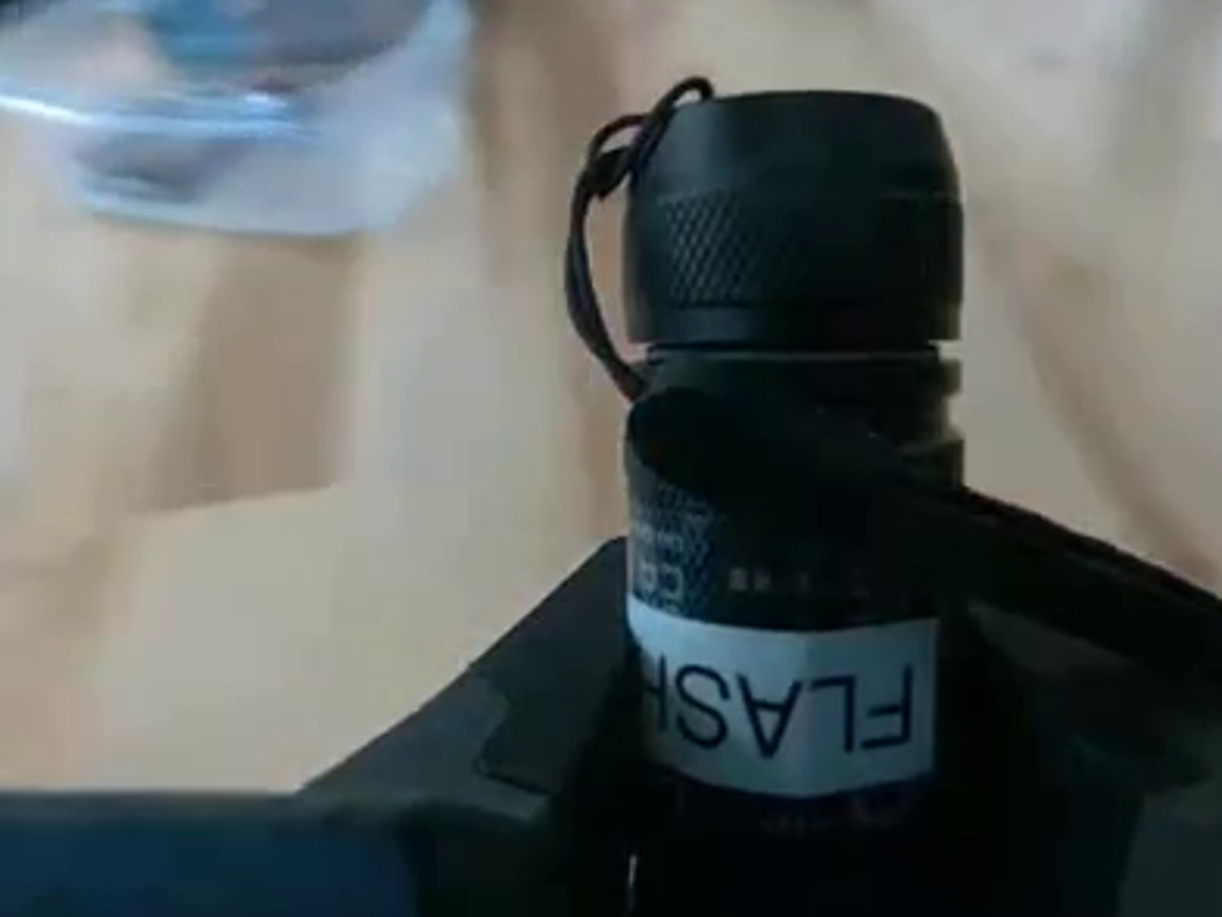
1. Quick one: is the round black cap seen at (796,223) under 2.3 inches wide?
Yep.
2. distance camera the white label seen at (787,712)
2.9 inches.
3. Depth reading at the round black cap seen at (796,223)?
2.9 inches.
4. What is the direct line distance between the white label seen at (787,712) and the round black cap seen at (796,223)?
1.4 inches.
